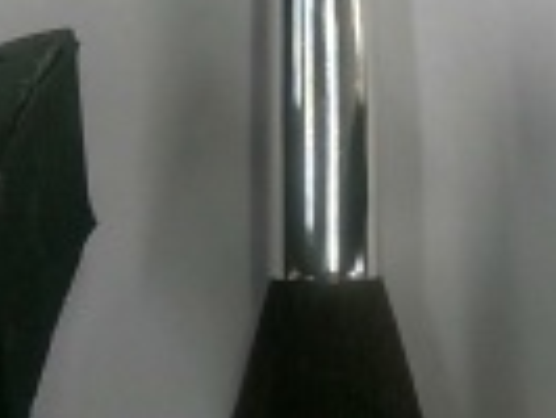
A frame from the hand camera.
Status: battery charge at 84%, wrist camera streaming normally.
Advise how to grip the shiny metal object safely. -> Close the grip squarely around the smooth, shiny shaft with gentle, steady pressure so that it doesn't slip.
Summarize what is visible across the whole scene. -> A shiny silver cylinder runs down from the top of the view and meets a dark piece that widens toward the bottom edge. On the left, a dark, angular shape is partly in view. Behind them is a plain grey background with soft shadows.
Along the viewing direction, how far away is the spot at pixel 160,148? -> Approx. 0.120 metres
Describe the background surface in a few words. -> A plain, smooth grey surface.
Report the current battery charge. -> The battery charge is at 84%.
